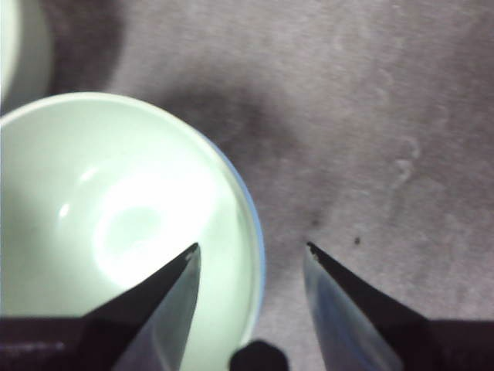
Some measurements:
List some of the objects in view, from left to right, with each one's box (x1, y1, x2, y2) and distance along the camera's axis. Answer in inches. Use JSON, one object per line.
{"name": "white bowl", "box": [0, 0, 52, 114], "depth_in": 6.4}
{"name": "white bowl", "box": [1, 93, 264, 371], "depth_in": 7.5}

